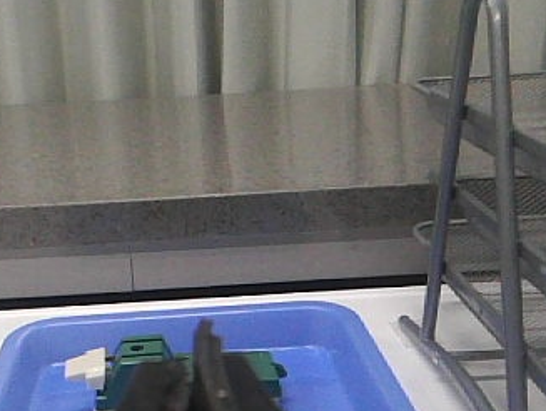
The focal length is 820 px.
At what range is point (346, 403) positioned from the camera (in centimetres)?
54.8

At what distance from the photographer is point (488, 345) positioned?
62.4 cm

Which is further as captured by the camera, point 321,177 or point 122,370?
point 321,177

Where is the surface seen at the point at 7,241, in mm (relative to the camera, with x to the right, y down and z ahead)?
(-232, 31, 697)

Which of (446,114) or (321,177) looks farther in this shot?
(321,177)

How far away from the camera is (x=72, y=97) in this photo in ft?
4.309

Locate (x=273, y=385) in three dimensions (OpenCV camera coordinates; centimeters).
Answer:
(0.0, 11.5, 52.4)

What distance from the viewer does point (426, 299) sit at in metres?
0.611

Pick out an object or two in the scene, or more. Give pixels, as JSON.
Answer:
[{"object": "green block", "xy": [142, 355]}]

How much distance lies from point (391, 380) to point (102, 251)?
301 mm

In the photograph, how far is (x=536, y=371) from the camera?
1.452ft

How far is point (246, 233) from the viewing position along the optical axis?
28.34 inches

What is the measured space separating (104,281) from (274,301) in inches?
6.75

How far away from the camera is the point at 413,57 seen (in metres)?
1.346

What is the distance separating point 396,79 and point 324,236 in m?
0.685

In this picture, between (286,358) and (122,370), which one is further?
(286,358)

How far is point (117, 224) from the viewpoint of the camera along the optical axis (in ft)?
2.309

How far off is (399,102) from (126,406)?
3.509 ft
